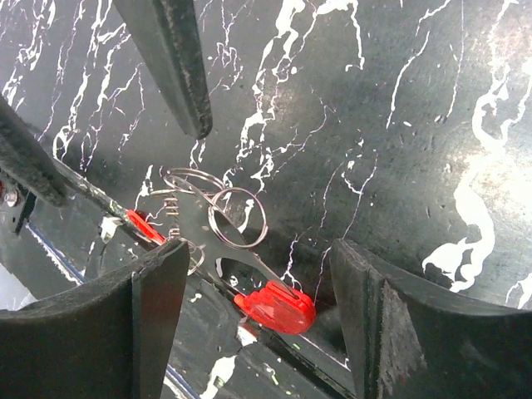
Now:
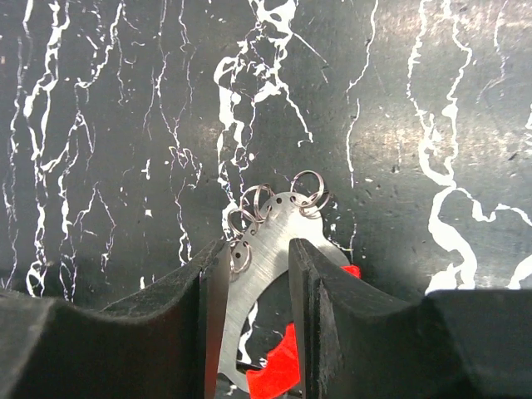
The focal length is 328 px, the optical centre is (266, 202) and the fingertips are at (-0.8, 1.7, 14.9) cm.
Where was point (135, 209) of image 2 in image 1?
[166, 98]
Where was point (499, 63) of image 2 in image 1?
out of view
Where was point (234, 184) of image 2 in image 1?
[267, 95]
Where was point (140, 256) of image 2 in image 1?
[156, 143]
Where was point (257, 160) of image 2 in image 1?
[298, 75]
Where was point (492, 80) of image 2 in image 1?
out of view
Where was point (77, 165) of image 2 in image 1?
[129, 43]
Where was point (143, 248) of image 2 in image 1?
[161, 136]
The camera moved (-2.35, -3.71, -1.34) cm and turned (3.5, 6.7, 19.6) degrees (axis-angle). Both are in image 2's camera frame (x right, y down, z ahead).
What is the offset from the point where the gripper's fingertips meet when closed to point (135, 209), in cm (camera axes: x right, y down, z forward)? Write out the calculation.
In image 1: (166, 98)
Lens distortion: small
Without the rotation = (166, 98) rotated by (-3.5, -6.7, -19.6) degrees = (97, 162)
Shift in y = 162 − 209 = -47 px
Pixels from centre = 162 − 202 = -40 px
Depth = (focal length × move down − pixels from centre × move ahead) / shift = (328 × (-3.71) − (-40) × (-1.34)) / (-47) = (-1216.88 − 53.6) / (-47) = -1270.48 / (-47) = 27.0 cm
Right of the camera = (x − centre x) × depth / focal length = (135 − 266) × 27.0 / 328 = -10.8 cm
Down from the camera = (y − centre y) × depth / focal length = (209 − 202) × 27.0 / 328 = 0.6 cm
Offset = (right, down, depth) − fingertips = (-10.8, 0.6, 27.0) − (-0.8, 1.7, 14.9) = (-10.0, -1.1, 12.1) cm
Between the fingers? no
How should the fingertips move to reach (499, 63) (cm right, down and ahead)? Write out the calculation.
In image 1: out of view, so can't triangulate
Depth by eye ≈ 17.1 cm
Right of the camera ≈ 12.3 cm
Down from the camera ≈ -7.4 cm
Offset = (right, down, depth) − fingertips = (12.3, -7.4, 17.1) − (-0.8, 1.7, 14.9) = (13.1, -9.1, 2.2) cm
Between the fingers? no
